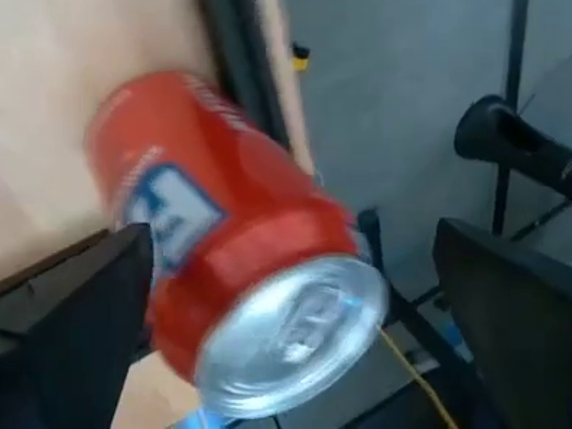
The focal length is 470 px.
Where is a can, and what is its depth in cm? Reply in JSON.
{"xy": [269, 298], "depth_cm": 11.6}
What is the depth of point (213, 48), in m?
0.20
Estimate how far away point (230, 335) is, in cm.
11.6
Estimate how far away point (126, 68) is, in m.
0.20
